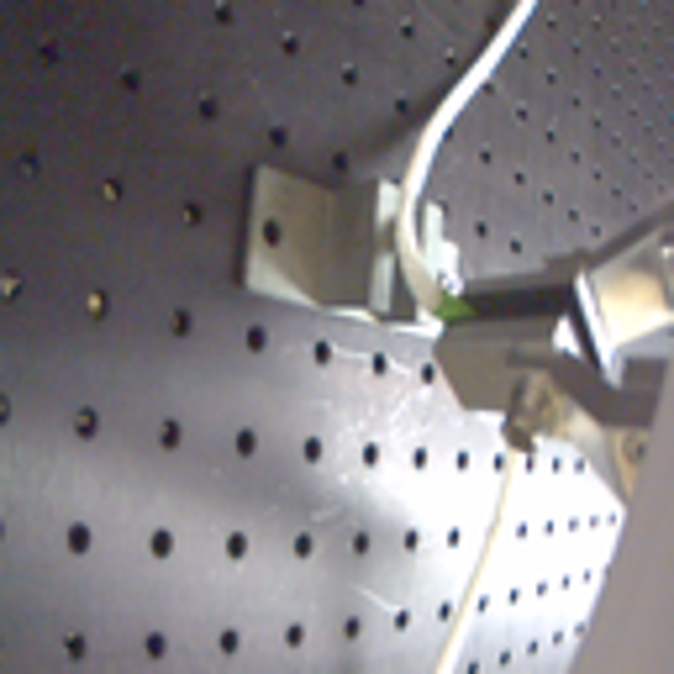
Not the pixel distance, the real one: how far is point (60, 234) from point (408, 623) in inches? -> Measured in 3D, the distance from point (60, 234) to point (408, 623) is 6.6 inches.
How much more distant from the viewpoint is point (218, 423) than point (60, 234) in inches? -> From the viewpoint, point (218, 423) is farther than point (60, 234) by approximately 1.1 inches.
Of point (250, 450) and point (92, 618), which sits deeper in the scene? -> Between point (250, 450) and point (92, 618), the object deeper in the scene is point (250, 450).
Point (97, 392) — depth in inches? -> The estimated depth of point (97, 392) from the camera is 5.7 inches.
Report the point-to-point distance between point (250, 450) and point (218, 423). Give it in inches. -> Measured point to point, point (250, 450) and point (218, 423) are 0.6 inches apart.
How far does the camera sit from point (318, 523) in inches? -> Seen from the camera, point (318, 523) lies at a depth of 7.3 inches.
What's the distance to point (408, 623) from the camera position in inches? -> The range from the camera to point (408, 623) is 8.4 inches.
